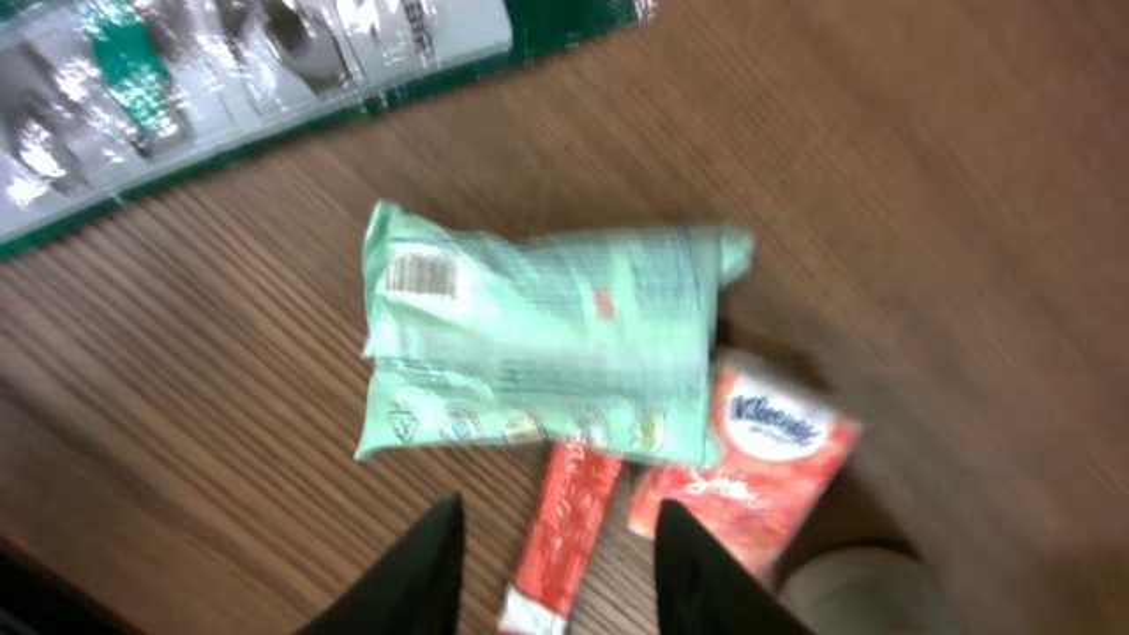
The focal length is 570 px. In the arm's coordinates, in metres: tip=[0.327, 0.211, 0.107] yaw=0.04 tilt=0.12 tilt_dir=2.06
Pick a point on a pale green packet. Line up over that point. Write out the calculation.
Pale green packet: pixel (542, 336)
Going straight down, the gripper lands at: (575, 346)
Error right in the picture ≈ -0.010 m
Error up in the picture ≈ 0.003 m
Picture right, in the arm's axes = (cos(yaw), sin(yaw)) = (cos(0.04), sin(0.04)) = (0.999, 0.040)
Picture up, in the arm's axes = (-sin(yaw), cos(yaw)) = (-0.040, 0.999)
Move = error right · picture right + error up · picture up = -0.010 · (0.999, 0.040) + 0.003 · (-0.040, 0.999) = (-0.010, 0.003) m
New position = tip + move = (0.327, 0.211) + (-0.010, 0.003) = (0.317, 0.214) m
Distance to move = √((-0.010)² + 0.003²) = 0.010 m
Lined up already (within 0.02 m)? 0.010 < 0.02, so yes
